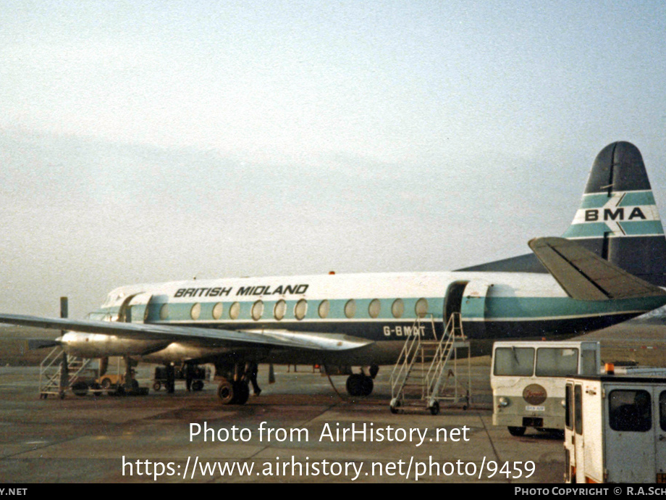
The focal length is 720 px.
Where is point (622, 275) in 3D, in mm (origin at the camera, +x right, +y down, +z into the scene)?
(6803, 589, 17010)

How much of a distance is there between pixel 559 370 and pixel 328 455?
18.8ft

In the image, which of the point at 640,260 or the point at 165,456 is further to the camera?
the point at 640,260

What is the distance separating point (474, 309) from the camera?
20478 mm

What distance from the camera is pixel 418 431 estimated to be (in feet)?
54.1

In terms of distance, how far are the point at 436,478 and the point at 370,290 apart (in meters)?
11.7

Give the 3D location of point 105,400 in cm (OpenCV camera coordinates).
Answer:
(-788, 520, 2494)

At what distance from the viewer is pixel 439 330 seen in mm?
21128

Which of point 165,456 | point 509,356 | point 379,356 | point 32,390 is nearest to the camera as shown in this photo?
point 165,456

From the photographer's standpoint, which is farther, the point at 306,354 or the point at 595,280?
the point at 306,354

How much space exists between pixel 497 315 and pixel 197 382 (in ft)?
43.6

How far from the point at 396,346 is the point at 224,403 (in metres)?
5.68

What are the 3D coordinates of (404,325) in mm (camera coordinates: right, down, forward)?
(2139, 2271, 21654)

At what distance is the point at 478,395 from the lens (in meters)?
26.5

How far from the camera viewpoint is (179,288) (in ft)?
90.4

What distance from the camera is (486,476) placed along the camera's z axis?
11.4 m

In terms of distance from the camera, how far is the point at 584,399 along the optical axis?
924 centimetres

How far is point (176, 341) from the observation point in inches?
866

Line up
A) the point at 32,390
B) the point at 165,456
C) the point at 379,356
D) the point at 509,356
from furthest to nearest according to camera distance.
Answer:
the point at 32,390 → the point at 379,356 → the point at 509,356 → the point at 165,456

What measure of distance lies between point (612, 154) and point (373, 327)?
8.50 meters

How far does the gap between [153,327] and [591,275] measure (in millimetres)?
12373

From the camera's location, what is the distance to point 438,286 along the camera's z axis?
70.6 feet

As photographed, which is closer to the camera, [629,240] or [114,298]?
[629,240]
